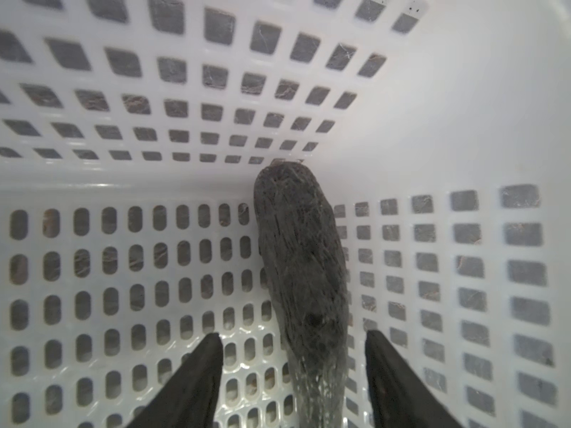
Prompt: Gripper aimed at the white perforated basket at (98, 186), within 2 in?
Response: nope

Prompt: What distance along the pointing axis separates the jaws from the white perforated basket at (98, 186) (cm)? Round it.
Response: about 3 cm

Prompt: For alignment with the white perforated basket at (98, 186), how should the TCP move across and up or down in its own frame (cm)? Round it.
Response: left by 8 cm, up by 5 cm

